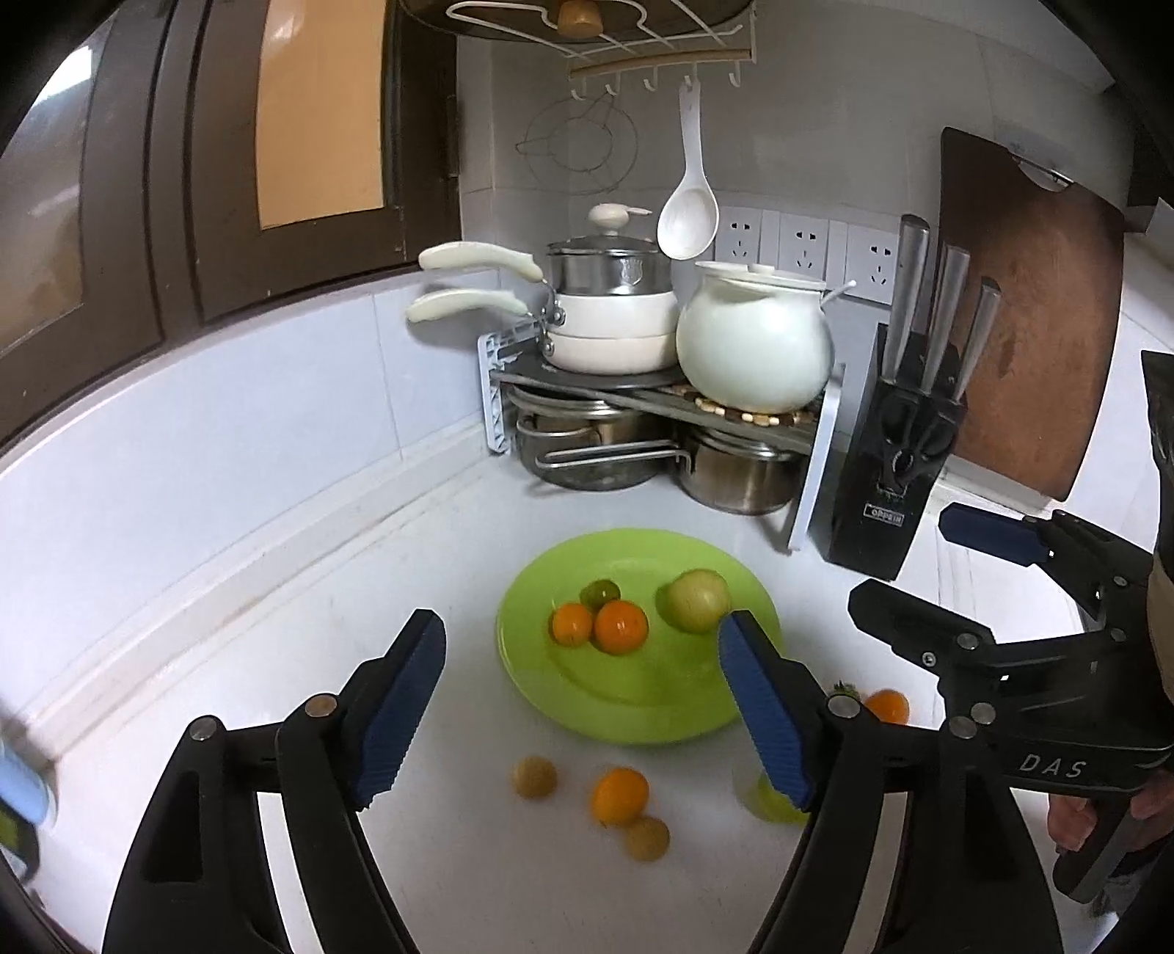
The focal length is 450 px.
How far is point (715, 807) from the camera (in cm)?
22.4
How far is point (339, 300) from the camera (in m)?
0.378
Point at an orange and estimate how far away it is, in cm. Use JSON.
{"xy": [621, 624], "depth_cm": 31.2}
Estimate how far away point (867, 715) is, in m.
0.065
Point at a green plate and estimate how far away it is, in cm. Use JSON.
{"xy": [666, 690], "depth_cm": 29.8}
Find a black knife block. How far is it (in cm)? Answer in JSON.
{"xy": [874, 521], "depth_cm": 36.7}
